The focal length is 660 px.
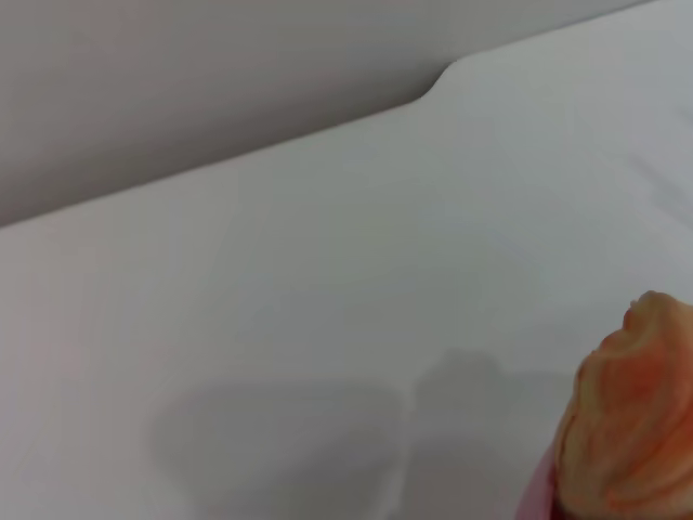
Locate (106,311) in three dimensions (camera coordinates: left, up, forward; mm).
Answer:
(107, -22, 305)

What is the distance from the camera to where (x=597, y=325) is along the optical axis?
0.32 m

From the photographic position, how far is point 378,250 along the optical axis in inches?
13.30

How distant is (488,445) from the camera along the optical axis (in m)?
0.28

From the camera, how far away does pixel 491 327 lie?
1.032ft

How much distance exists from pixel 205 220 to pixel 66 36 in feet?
0.34

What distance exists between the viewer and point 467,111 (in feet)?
1.35

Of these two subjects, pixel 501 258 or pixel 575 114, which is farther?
pixel 575 114

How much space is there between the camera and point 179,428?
0.27m

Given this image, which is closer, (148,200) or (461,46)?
(148,200)

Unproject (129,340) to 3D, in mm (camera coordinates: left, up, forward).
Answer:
(94, -35, 296)

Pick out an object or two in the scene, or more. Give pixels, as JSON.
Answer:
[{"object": "pink bowl", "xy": [536, 502]}]

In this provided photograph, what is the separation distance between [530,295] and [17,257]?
0.25 meters

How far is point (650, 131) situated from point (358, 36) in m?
0.19

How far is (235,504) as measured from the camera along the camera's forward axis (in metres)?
0.26

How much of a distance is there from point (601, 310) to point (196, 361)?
7.69 inches

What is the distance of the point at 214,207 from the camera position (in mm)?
348

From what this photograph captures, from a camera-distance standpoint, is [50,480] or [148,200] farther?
[148,200]
